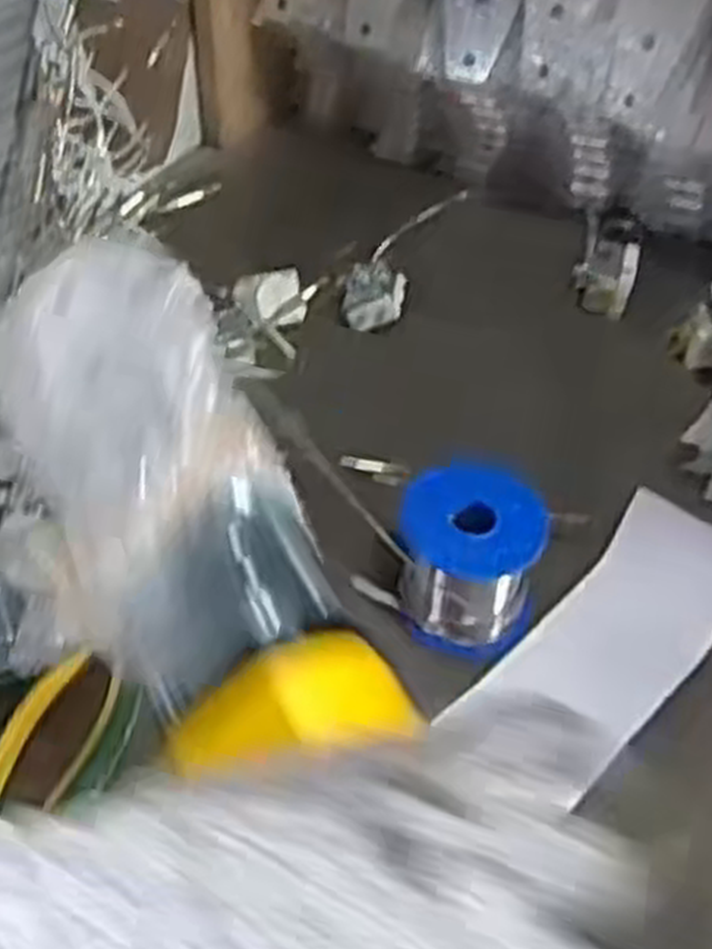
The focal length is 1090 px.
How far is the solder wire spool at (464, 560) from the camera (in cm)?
50.6
